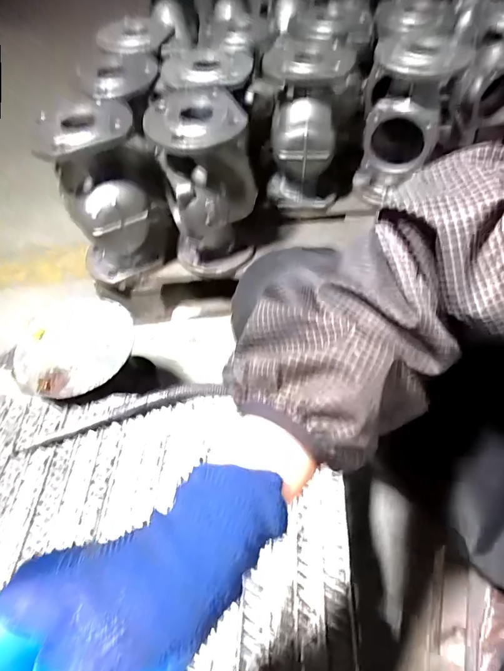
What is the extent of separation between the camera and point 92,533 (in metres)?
0.479

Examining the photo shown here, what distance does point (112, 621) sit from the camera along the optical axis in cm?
14.6

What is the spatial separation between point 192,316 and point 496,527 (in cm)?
68.8

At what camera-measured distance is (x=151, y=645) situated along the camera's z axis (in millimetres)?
145

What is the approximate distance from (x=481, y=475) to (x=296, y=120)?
68.8cm

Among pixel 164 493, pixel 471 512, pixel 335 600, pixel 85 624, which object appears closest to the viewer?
pixel 85 624

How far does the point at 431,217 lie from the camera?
0.613 feet

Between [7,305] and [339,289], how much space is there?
0.978 metres

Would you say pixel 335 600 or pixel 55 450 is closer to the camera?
pixel 335 600

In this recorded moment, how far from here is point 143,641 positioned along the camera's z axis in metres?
0.145

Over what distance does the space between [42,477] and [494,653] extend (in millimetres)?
521

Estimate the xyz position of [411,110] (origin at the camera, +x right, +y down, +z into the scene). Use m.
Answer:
(0.303, -0.430, 0.770)

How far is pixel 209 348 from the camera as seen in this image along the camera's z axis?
0.869 m

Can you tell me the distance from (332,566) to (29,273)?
3.138 ft

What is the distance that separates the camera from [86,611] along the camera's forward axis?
5.76 inches

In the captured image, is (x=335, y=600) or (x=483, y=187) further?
(x=335, y=600)

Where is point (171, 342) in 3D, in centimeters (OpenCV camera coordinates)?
(-17.6, 1.6, 87.8)

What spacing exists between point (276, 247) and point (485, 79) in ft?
1.914

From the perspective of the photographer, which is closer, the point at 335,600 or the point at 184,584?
the point at 184,584

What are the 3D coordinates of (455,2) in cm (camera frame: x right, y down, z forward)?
(50.0, -81.8, 99.2)

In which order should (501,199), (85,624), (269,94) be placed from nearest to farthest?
1. (85,624)
2. (501,199)
3. (269,94)

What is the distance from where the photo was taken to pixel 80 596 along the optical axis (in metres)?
0.149

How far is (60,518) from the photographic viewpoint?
488 mm
